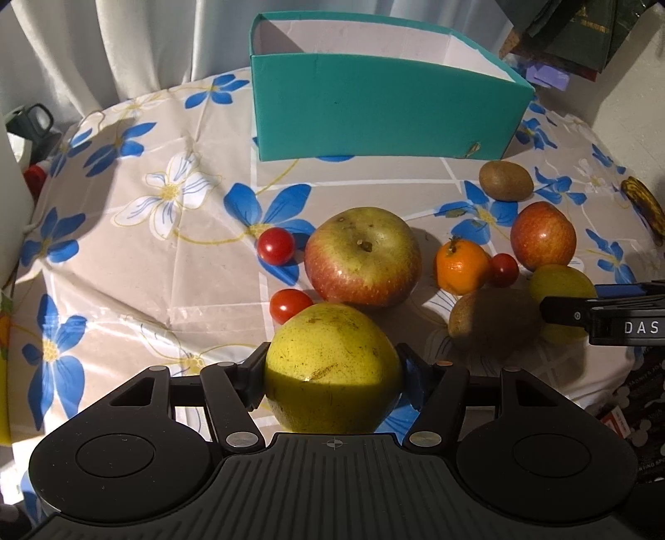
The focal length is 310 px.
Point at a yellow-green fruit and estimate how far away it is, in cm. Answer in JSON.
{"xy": [333, 370], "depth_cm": 10.3}
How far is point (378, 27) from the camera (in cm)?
32.9
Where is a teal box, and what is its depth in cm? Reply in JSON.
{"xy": [340, 83], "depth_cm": 21.9}
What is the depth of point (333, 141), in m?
0.275
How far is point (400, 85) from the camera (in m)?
0.226
